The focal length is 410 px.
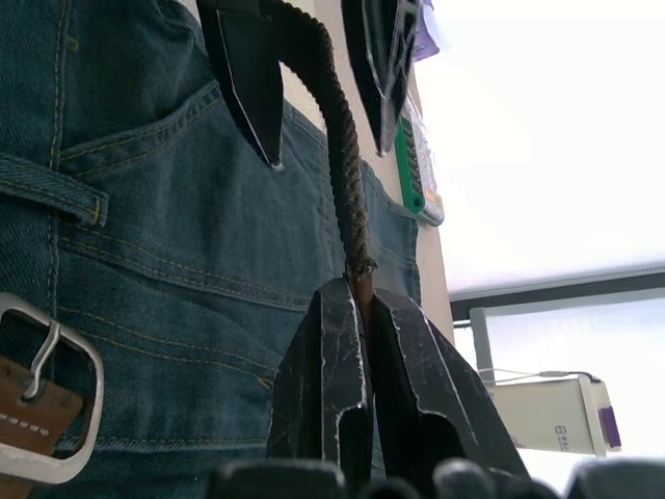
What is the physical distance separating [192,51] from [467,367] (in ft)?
0.691

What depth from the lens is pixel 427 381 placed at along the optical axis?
6.3 centimetres

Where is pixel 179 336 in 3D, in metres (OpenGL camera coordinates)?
(-0.064, -0.036, -0.171)

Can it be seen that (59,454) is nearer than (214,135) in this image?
Yes

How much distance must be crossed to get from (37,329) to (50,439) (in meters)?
0.030

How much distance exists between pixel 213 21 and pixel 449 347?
118mm

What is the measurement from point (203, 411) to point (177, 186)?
0.324 ft

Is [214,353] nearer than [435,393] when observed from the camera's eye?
No

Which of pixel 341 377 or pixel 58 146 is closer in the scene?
pixel 341 377

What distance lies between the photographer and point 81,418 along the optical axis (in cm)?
12.2

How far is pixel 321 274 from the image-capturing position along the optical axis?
0.288 meters

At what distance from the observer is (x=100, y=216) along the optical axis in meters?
0.144

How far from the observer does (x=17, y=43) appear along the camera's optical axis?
13.1 cm

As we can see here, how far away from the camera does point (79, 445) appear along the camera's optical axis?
111 millimetres

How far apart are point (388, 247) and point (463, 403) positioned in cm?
37.9

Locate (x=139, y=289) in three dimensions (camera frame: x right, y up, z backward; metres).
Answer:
(-0.075, -0.016, -0.158)

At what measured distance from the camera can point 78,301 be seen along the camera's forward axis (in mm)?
134

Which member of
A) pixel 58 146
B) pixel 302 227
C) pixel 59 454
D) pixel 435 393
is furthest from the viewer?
pixel 302 227

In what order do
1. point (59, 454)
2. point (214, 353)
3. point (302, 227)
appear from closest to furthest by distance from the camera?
point (59, 454), point (214, 353), point (302, 227)

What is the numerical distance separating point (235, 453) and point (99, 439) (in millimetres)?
67

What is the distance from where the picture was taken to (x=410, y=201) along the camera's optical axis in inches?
20.13

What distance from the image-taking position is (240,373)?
19.6 cm

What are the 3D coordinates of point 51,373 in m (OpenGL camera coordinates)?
(-0.082, -0.036, -0.119)
